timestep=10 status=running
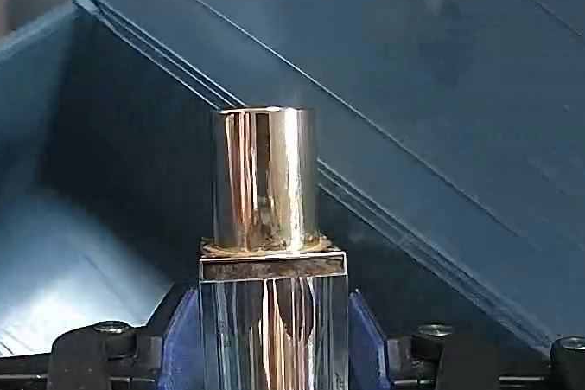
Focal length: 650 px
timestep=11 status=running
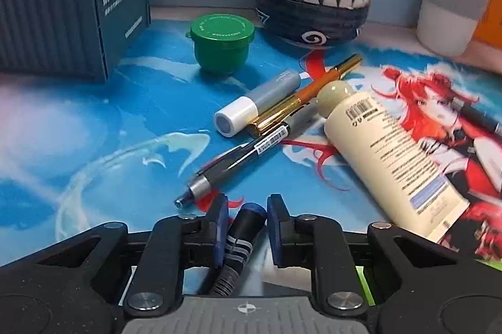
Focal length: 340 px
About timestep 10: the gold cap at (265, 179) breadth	0.023 metres
